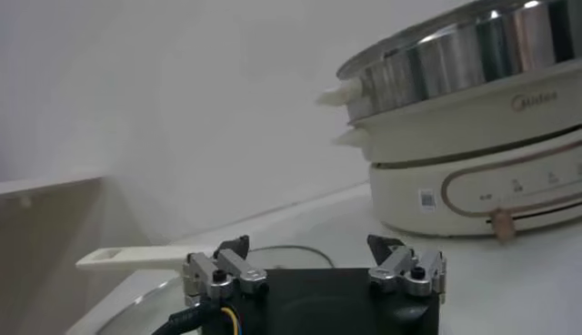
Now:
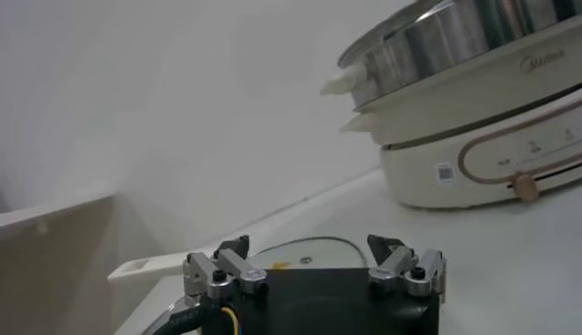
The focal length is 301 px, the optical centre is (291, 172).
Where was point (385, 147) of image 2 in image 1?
[374, 165]
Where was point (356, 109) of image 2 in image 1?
[349, 123]
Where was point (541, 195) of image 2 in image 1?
[518, 234]
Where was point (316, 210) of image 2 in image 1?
[302, 217]
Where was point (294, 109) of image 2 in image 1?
[293, 113]
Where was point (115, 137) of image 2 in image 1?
[110, 119]
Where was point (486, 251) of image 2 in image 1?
[455, 285]
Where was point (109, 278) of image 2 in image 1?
[78, 263]
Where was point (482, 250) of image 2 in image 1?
[452, 283]
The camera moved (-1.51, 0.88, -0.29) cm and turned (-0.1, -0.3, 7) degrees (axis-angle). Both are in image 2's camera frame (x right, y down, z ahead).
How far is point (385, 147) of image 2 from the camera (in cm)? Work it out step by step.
Same point in image 1: (374, 165)
Lens distortion: small
Corrected for the turn = (374, 165) rotated by (0.1, 0.3, -7) degrees = (374, 154)
Disparity in x = 374 - 385 = -11 px
Pixels from centre = 374 - 291 = 83 px
Depth = (focal length * move right - pixels from centre * move ahead) / disparity = (301 * (-1.51) - 83 * (-0.29)) / (-11) = (-454.51 - (-24.07)) / (-11) = -430.44 / (-11) = 39.1 cm
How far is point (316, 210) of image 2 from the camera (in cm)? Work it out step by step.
Same point in image 1: (302, 217)
Lens distortion: small
Corrected for the turn = (302, 217) rotated by (0.1, 0.3, -7) degrees = (309, 215)
Disparity in x = 309 - 316 = -7 px, too small to triangulate
Depth ≈ 59.7 cm
